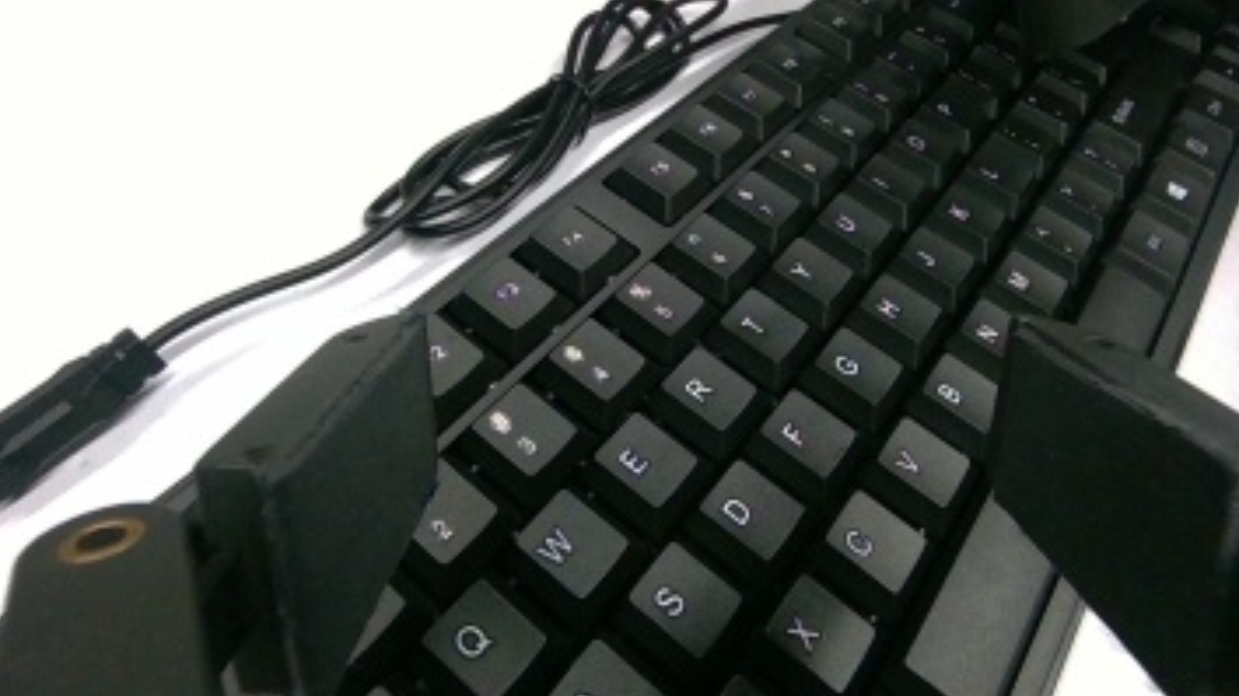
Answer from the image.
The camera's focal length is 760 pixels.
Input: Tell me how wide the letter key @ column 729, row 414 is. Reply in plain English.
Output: Around 0.015 metres across.
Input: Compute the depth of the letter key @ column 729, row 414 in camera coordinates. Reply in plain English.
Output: It's 0.138 metres away.
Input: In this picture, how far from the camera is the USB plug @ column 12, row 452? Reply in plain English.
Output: Looks like 0.129 metres.
